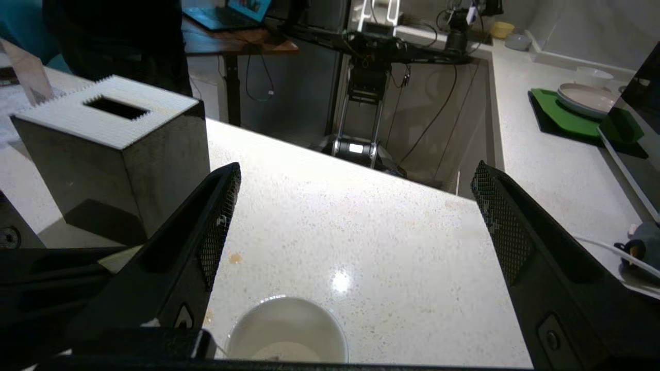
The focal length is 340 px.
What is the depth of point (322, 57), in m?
1.723
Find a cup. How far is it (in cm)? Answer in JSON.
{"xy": [286, 333], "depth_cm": 26.9}
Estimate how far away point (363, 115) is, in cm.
163.3
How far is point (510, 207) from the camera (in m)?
0.104
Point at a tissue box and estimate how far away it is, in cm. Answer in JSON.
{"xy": [113, 149], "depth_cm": 31.7}
